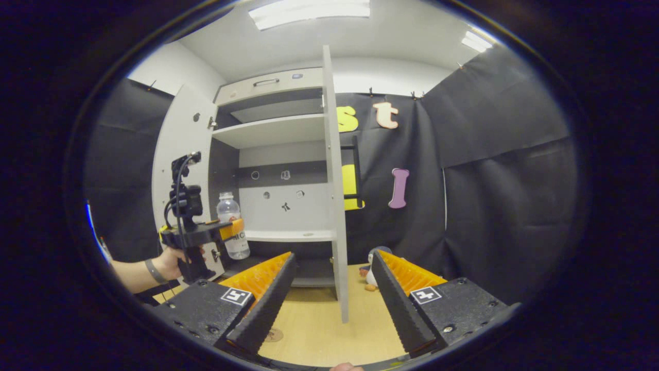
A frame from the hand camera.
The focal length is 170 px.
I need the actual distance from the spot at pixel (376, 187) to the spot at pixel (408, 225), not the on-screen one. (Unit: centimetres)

about 39.2 centimetres

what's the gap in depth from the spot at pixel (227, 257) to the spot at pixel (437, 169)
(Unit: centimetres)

about 39.2 centimetres

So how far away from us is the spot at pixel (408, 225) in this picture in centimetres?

about 103.8 centimetres

